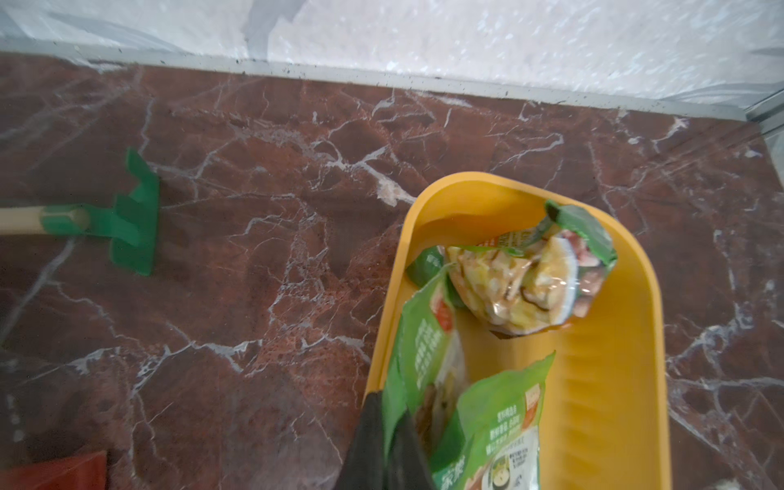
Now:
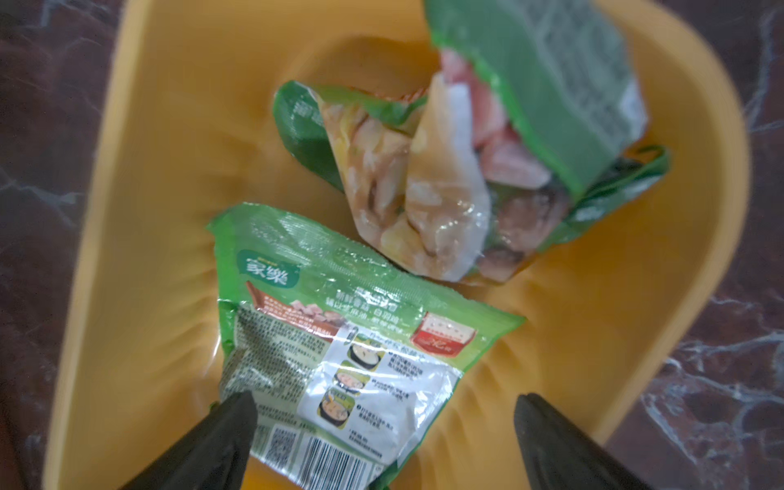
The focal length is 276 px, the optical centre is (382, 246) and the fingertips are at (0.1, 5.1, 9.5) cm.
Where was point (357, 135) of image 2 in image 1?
[493, 263]
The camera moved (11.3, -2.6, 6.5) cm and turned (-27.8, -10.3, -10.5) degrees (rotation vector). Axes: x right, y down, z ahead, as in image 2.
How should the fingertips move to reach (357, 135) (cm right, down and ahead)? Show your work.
Same point in image 1: (493, 263)
Lens distortion: small
Corrected for the turn = (493, 263) rotated by (27.8, 10.3, 10.5) degrees = (576, 147)
Parallax in x = 576 - 357 = 219 px
Pixels from centre = 576 - 382 = 194 px
Depth = (focal length * move right - pixels from centre * move ahead) / parallax = (276 * 11.3 - 194 * 6.5) / 219 = (3118.8 - 1261) / 219 = 1857.8 / 219 = 8.5 cm
Right of the camera ≈ -0.8 cm
Down from the camera ≈ -3.2 cm
From the fingertips = (right, down, depth) - fingertips = (-0.8, -3.2, 8.5) - (0.1, 5.1, 9.5) = (-0.9, -8.3, -1.0) cm
Between the fingers? no
